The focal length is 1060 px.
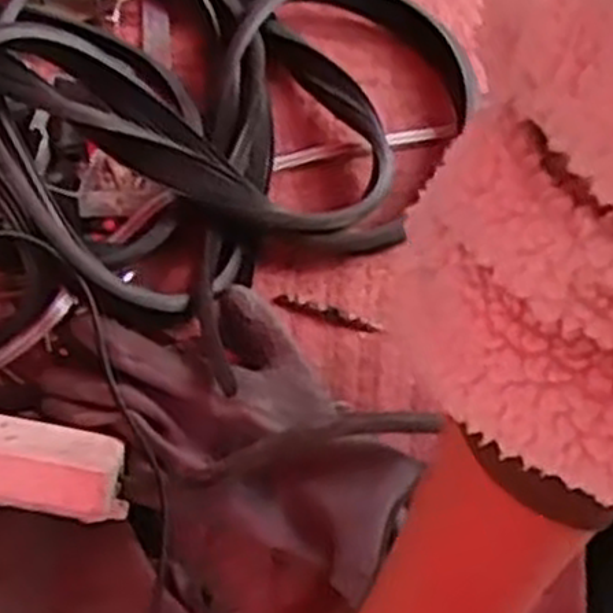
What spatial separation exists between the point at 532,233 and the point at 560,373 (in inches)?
1.78

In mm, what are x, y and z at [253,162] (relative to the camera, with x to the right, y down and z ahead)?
(-34, -89, 651)

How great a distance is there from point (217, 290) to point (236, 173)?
0.229 feet

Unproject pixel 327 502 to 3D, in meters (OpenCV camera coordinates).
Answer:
(0.010, 0.103, 0.562)

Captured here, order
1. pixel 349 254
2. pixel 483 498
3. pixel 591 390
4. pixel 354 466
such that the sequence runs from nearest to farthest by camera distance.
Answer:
pixel 591 390 → pixel 483 498 → pixel 354 466 → pixel 349 254

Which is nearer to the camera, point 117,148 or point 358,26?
point 117,148

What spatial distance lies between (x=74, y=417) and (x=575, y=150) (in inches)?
13.71

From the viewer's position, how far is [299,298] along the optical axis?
0.641m

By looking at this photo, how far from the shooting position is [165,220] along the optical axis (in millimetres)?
615

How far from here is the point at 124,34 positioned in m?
0.694

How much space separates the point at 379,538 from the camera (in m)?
0.551

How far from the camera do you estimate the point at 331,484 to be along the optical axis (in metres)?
0.567

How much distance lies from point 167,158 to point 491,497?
11.13 inches

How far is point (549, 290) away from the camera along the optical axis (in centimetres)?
32.5

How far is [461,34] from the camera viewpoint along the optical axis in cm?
70.2

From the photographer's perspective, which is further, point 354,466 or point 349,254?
point 349,254

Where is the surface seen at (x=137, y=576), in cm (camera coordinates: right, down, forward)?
(-8.7, 14.0, 54.2)

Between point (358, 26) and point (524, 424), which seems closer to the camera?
point (524, 424)

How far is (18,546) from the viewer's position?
1.785 feet

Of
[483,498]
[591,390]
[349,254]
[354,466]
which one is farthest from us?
[349,254]

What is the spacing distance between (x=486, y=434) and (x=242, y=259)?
296mm

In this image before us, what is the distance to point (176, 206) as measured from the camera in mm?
613

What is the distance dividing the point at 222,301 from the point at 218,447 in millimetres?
85
